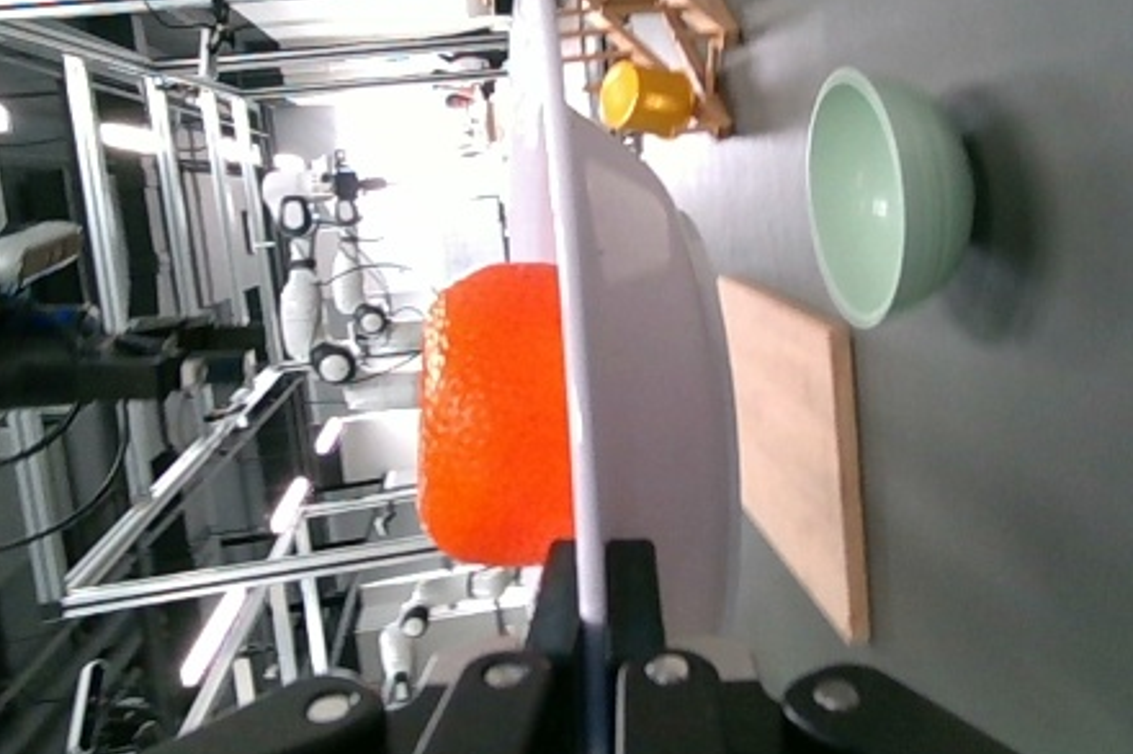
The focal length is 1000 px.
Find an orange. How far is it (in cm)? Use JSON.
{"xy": [498, 503], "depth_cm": 19.9}
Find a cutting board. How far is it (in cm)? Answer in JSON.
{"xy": [789, 353], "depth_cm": 81.1}
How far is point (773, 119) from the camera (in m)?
0.82
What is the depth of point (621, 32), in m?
1.10
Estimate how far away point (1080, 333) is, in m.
0.43
